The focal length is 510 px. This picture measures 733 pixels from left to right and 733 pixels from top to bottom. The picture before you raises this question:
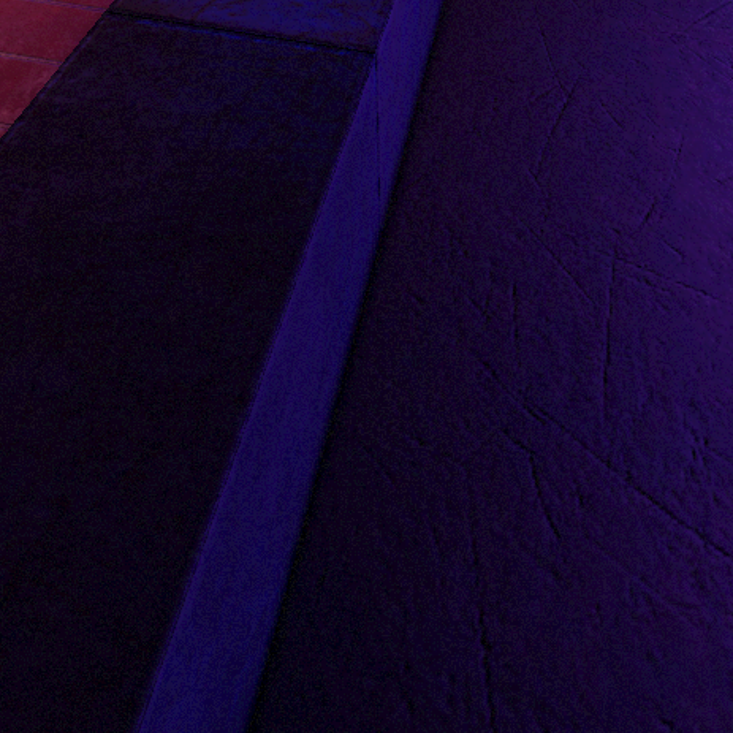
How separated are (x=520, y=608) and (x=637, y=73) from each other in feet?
14.2

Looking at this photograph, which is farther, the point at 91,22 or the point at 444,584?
the point at 91,22

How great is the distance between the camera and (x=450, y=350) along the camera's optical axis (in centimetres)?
291

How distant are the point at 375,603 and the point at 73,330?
5.41ft

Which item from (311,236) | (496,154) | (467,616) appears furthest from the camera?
(496,154)

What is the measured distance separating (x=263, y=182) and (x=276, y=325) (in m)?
0.63

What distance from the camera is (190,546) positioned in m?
1.32

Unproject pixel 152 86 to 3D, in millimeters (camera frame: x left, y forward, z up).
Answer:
(855, 2202, 1141)

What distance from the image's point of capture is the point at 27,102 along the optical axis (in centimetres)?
267

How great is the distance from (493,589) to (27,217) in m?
2.37

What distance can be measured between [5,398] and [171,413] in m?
0.47

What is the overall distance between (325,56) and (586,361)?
6.73 ft

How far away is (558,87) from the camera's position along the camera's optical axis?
4.01 metres

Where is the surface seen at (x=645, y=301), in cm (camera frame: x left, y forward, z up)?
(-176, 301, 40)

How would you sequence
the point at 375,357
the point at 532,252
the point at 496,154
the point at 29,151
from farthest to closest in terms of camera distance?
the point at 496,154 > the point at 532,252 > the point at 375,357 > the point at 29,151

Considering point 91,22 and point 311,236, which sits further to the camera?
point 91,22

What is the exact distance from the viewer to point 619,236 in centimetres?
327

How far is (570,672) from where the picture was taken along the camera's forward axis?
212cm

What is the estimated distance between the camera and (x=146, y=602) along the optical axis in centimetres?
127

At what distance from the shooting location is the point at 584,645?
2161 millimetres

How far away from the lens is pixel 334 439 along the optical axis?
8.82ft

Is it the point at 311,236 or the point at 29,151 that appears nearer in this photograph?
the point at 311,236

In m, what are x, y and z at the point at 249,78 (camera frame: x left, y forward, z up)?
(0.48, 2.22, 1.20)
